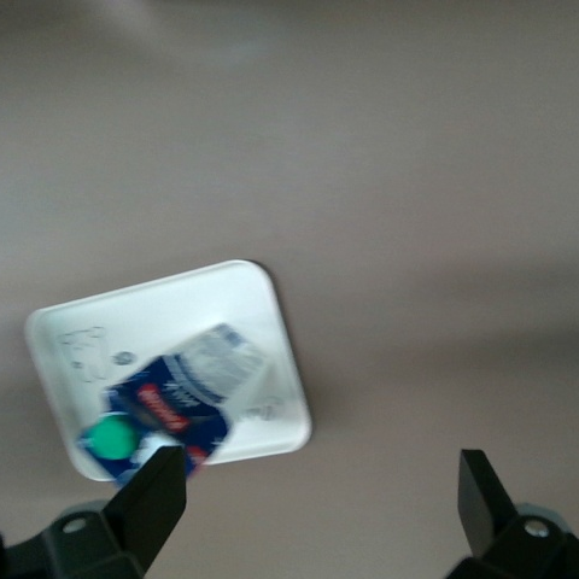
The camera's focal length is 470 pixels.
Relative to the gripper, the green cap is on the left.
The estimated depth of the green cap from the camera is 0.323 m.
